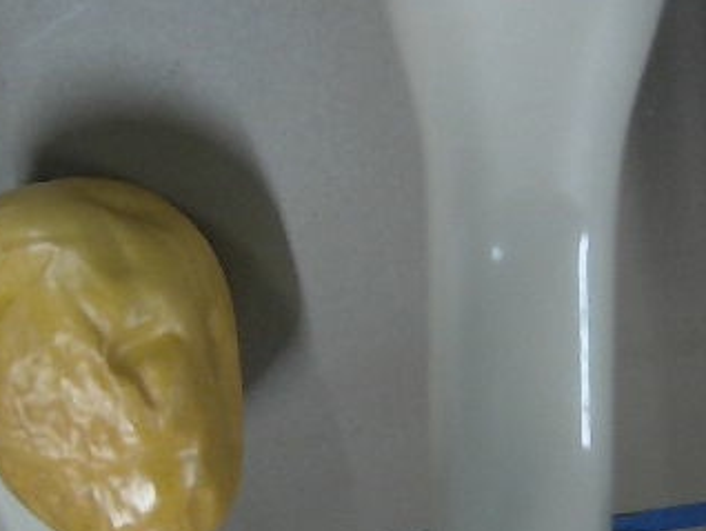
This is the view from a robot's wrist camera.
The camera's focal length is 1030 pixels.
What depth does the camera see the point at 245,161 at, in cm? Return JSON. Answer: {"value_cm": 23.2}
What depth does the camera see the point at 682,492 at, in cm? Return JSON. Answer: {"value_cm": 28.4}
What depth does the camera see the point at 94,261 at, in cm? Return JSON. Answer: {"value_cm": 20.0}
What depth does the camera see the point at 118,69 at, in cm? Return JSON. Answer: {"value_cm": 22.1}
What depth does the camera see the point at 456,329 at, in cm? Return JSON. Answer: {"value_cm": 12.1}
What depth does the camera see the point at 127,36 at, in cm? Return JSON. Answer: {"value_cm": 21.7}
